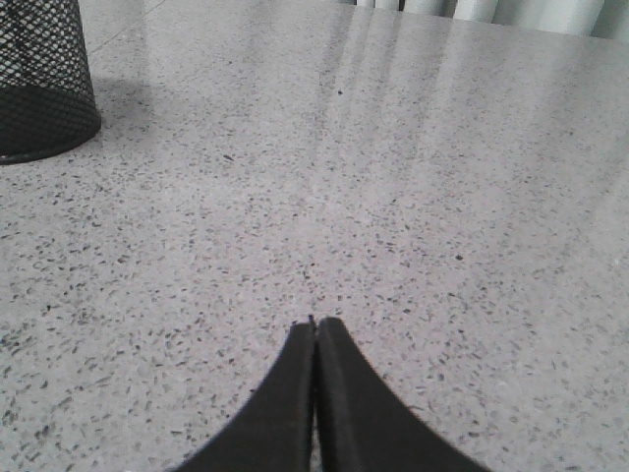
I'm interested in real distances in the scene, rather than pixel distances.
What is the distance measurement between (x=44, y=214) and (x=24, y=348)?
70 mm

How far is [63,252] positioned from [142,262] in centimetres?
3.0

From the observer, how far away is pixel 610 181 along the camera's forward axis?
27.4 centimetres

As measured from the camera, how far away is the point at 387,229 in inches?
8.54

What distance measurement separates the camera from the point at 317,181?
244mm

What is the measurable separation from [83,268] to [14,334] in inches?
1.30

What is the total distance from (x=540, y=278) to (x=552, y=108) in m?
0.203

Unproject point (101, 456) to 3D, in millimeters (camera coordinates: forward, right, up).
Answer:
(127, -57, -60)

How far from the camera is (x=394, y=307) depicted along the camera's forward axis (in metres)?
0.179

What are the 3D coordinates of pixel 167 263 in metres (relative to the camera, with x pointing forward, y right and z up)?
(0.187, -0.058, -0.014)

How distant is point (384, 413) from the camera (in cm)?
7.5

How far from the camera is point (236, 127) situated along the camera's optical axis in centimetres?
28.1

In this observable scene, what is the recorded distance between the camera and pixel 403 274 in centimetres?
19.4

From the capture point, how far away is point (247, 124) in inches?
11.26

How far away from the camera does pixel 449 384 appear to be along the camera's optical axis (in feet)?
0.508

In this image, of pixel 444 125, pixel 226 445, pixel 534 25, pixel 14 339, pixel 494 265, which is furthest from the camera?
pixel 534 25

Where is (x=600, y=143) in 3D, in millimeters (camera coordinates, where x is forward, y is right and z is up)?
(313, 182, 53)

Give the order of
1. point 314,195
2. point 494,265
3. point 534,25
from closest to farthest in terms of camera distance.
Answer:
point 494,265
point 314,195
point 534,25

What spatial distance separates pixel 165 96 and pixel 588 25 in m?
0.495

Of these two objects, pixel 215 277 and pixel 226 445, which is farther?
pixel 215 277

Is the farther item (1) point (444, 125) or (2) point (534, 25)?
(2) point (534, 25)

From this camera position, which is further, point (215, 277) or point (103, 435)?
point (215, 277)

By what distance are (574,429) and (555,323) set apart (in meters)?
0.044
